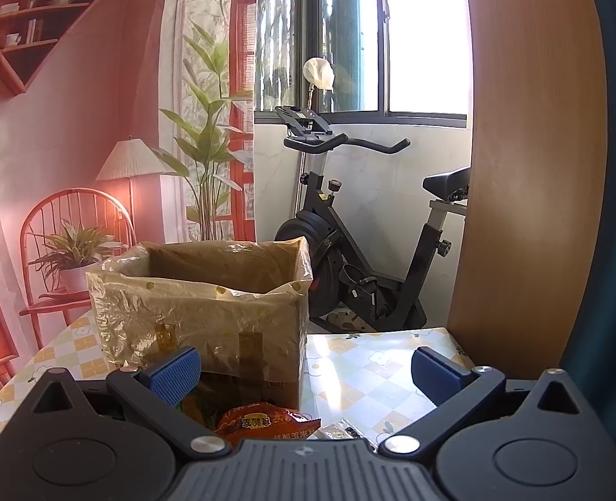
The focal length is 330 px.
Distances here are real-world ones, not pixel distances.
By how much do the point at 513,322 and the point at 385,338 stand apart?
0.267 metres

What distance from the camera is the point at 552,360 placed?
44.9 centimetres

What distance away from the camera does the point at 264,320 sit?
0.363 m

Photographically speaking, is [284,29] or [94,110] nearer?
[94,110]

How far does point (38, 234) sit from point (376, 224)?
54.52 inches

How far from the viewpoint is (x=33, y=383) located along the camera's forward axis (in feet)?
1.431

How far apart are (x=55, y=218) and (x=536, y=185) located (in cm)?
119.6

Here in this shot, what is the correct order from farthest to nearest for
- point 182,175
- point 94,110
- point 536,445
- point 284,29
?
point 284,29 > point 182,175 > point 94,110 > point 536,445

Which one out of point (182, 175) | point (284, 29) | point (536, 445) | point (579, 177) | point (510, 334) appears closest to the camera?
point (536, 445)

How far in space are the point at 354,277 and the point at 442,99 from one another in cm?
89.9

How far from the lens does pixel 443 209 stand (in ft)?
3.194

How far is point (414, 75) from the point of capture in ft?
4.449

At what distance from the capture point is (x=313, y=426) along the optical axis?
32.6cm

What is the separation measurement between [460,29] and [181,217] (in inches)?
54.31

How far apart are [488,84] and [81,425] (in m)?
0.692

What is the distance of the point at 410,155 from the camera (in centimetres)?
130.8

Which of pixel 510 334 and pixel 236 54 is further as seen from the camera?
pixel 236 54

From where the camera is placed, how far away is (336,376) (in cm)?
54.3

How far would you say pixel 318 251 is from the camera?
1.391 metres

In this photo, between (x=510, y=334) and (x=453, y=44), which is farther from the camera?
(x=453, y=44)

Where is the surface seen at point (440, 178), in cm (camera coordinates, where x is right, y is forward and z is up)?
(39.6, 92.0, 21.7)

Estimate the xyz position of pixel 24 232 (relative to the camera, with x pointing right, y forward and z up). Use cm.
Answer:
(-84.5, 71.9, 6.9)

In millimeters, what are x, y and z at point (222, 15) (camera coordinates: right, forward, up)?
(-310, 971, 875)
